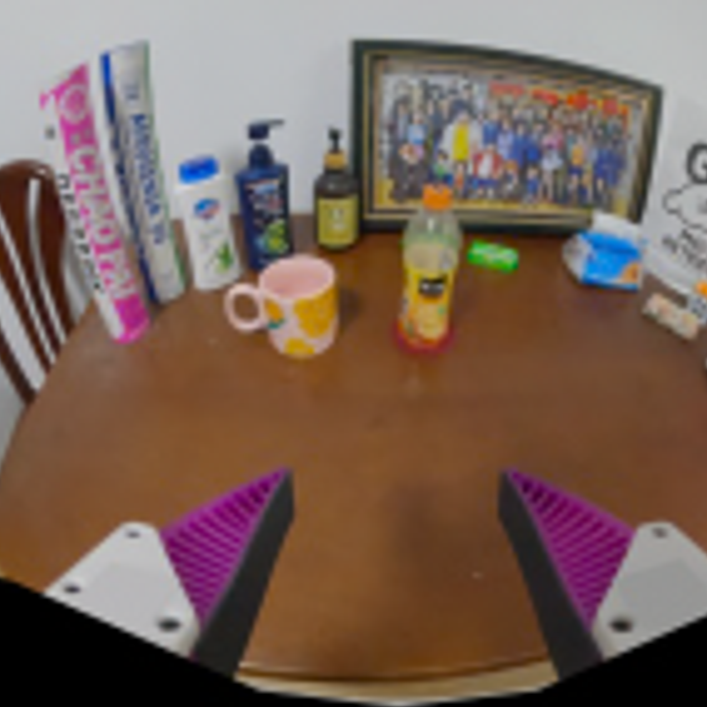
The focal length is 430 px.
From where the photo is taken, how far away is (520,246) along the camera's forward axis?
76.1 centimetres

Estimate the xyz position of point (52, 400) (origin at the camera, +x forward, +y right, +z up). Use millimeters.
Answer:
(498, -427, -78)

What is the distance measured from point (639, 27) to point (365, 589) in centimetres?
104.3

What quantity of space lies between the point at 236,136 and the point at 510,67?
522mm

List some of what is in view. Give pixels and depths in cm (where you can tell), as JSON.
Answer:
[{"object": "round wooden table", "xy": [390, 455], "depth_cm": 45.7}, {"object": "dark pump bottle", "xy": [266, 191], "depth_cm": 59.6}, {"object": "yellow handle", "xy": [231, 311], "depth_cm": 55.0}, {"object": "white bottle", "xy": [201, 231], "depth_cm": 59.4}, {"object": "chair", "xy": [22, 256]}]

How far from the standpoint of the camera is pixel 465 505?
409mm

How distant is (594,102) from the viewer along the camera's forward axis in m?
0.625

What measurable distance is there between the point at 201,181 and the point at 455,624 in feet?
1.980

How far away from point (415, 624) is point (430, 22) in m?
0.860

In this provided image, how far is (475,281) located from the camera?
68.0 cm

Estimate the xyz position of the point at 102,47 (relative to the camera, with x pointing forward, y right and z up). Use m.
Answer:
(0.570, -0.520, 0.568)

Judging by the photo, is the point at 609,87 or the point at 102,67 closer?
the point at 102,67

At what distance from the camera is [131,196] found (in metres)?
0.512

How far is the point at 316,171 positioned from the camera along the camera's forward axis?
0.794 meters

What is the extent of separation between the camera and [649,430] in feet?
1.468

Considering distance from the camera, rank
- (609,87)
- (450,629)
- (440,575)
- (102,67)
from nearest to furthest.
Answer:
(450,629) → (440,575) → (102,67) → (609,87)

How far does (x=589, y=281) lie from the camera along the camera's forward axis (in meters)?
0.655

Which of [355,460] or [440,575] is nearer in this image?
[440,575]
